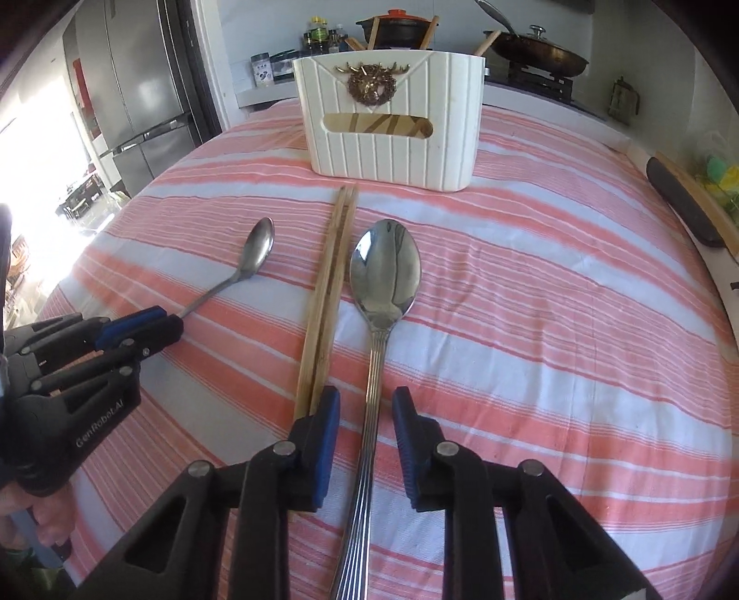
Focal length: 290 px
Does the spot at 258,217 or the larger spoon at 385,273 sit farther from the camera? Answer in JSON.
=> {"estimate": "spot at 258,217"}
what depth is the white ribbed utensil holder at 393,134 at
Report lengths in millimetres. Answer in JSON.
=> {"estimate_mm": 193}
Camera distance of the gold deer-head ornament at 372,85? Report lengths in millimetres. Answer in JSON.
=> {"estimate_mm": 159}
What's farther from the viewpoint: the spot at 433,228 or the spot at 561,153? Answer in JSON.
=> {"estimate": "spot at 561,153"}
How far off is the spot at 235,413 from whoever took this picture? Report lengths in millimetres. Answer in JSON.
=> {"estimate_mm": 124}
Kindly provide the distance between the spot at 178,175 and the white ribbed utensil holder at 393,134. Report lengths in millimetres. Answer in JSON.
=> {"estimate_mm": 339}
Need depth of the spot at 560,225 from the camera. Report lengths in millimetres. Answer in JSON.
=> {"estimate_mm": 188}
